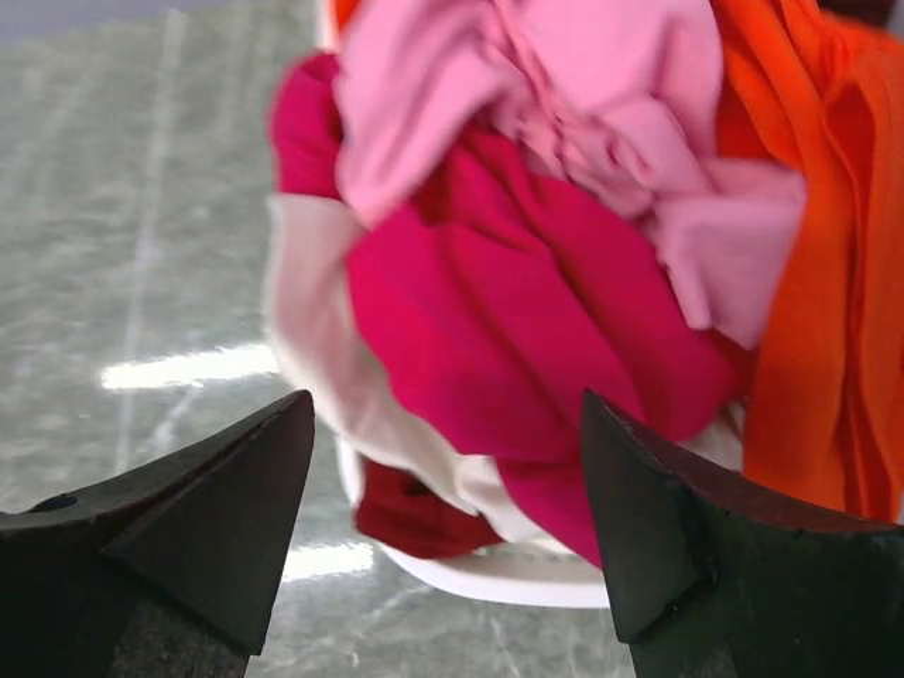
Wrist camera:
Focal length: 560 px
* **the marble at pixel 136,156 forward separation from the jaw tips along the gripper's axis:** 0.234 m
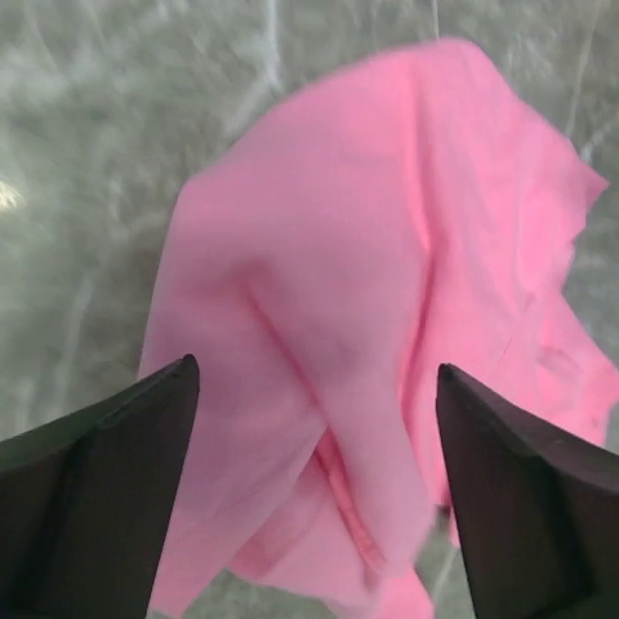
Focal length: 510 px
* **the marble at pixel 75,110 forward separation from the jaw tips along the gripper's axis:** 0.120 m
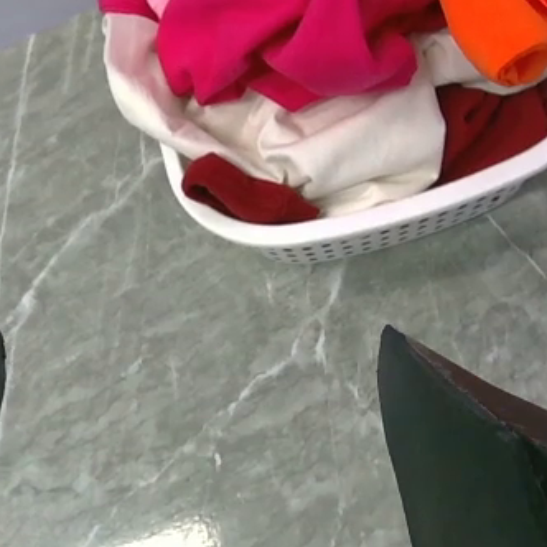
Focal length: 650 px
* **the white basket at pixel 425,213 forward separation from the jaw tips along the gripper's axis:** 0.153 m
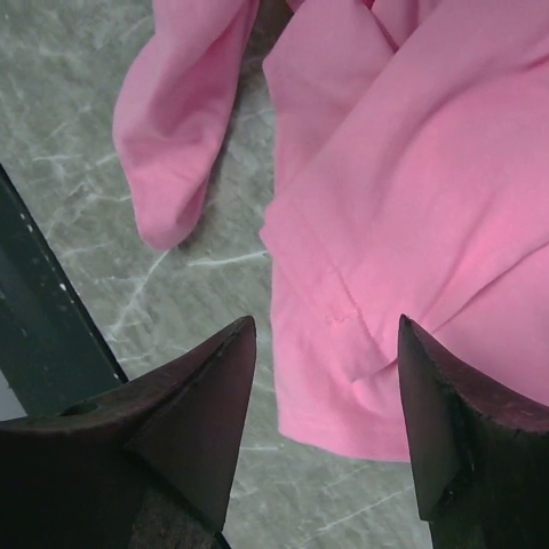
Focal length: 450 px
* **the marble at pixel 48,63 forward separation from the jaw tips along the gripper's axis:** 0.223 m
